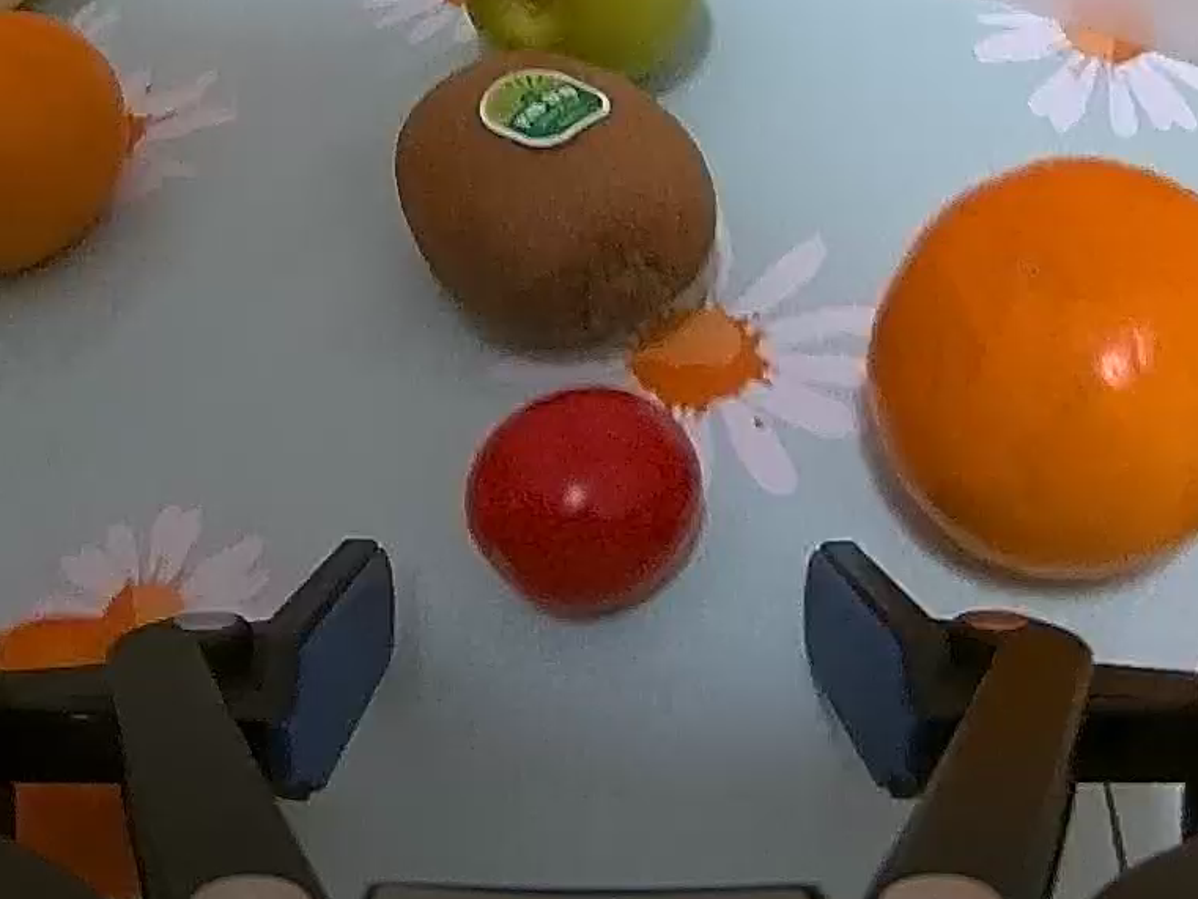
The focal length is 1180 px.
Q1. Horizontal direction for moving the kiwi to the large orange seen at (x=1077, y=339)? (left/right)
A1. right

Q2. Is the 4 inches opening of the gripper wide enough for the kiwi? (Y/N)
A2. Y

